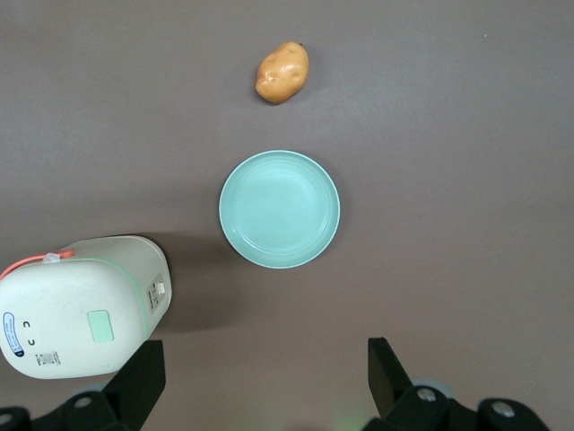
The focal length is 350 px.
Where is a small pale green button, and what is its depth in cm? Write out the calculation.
Pixel: (101, 325)
Opposite edges: (97, 310), (104, 342)
Span in pixels = √((104 − 97)² + (342 − 310)²) = 33 px
Physical span ≈ 4.4 cm
Distance from the camera = focal length × physical span / span in pixels = 350 × 4.4 / 33 = 46.7 cm
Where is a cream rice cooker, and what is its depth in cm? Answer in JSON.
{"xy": [75, 305], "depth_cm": 43.4}
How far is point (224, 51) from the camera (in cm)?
54.5
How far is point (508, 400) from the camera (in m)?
0.09
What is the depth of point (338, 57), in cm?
54.7
